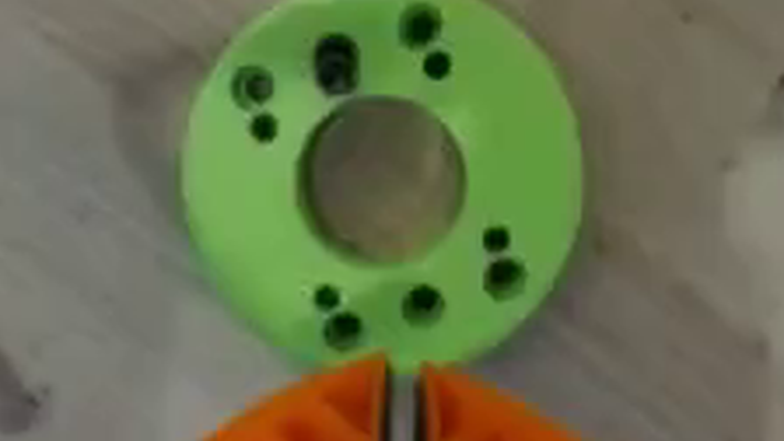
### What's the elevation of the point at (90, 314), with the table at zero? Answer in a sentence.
Relative to the table, the height of the point at (90, 314) is 0.0 cm.

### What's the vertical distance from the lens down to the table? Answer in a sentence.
The lens's height over the table is 30.0 cm.

